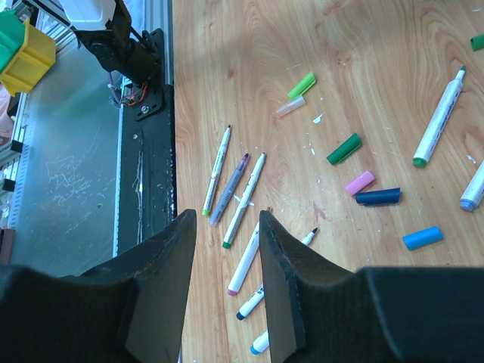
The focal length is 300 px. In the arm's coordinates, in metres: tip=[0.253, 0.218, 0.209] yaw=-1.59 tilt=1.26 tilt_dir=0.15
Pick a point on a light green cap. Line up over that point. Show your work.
Light green cap: at (308, 81)
Spot straight below the gripper: (321, 254)
Offset right in the image ≈ 0.006 m, after correcting for the viewing angle (in raw pixels, the point is left of the landing spot)
Offset up in the image ≈ 0.213 m
Image right, in the arm's axes = (cos(yaw), sin(yaw)) = (cos(-1.59), sin(-1.59)) = (-0.019, -1.000)
Image up, in the arm's axes = (-sin(yaw), cos(yaw)) = (1.000, -0.019)
Move = offset right · image right + offset up · image up = 0.006 · (-0.019, -1.000) + 0.213 · (1.000, -0.019) = (0.213, -0.010) m
Target = tip + move = (0.253, 0.218) + (0.213, -0.010) = (0.466, 0.208) m
Length of the move = √(0.213² + (-0.010)²) = 0.213 m
Already lined up (within 0.02 m)? 0.213 ≥ 0.02, so no
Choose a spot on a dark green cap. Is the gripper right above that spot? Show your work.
Dark green cap: at (352, 144)
Spot straight below the gripper: (321, 254)
Offset right in the image ≈ 0.047 m
Offset up in the image ≈ 0.114 m
Image right, in the arm's axes = (cos(yaw), sin(yaw)) = (cos(-1.59), sin(-1.59)) = (-0.019, -1.000)
Image up, in the arm's axes = (-sin(yaw), cos(yaw)) = (1.000, -0.019)
Move = offset right · image right + offset up · image up = 0.047 · (-0.019, -1.000) + 0.114 · (1.000, -0.019) = (0.113, -0.049) m
Target = tip + move = (0.253, 0.218) + (0.113, -0.049) = (0.366, 0.169) m
Length of the move = √(0.113² + (-0.049)²) = 0.123 m
Lined up (within 0.02 m)? 0.123 ≥ 0.02, so no
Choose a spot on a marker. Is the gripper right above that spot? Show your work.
Marker: at (446, 105)
Spot straight below the gripper: (321, 254)
Offset right in the image ≈ 0.139 m
Offset up in the image ≈ 0.134 m
Image right, in the arm's axes = (cos(yaw), sin(yaw)) = (cos(-1.59), sin(-1.59)) = (-0.019, -1.000)
Image up, in the arm's axes = (-sin(yaw), cos(yaw)) = (1.000, -0.019)
Move = offset right · image right + offset up · image up = 0.139 · (-0.019, -1.000) + 0.134 · (1.000, -0.019) = (0.131, -0.142) m
Target = tip + move = (0.253, 0.218) + (0.131, -0.142) = (0.384, 0.076) m
Length of the move = √(0.131² + (-0.142)²) = 0.193 m
Lined up (within 0.02 m)? 0.193 ≥ 0.02, so no
